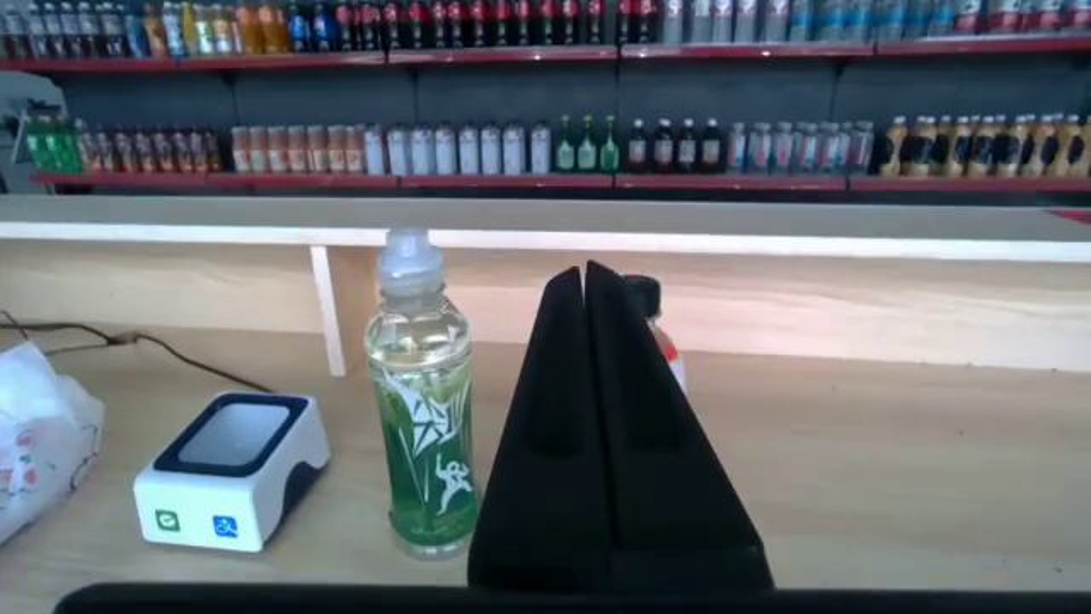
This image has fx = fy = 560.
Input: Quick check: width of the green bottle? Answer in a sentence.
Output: The breadth of the green bottle is about 5.2 cm.
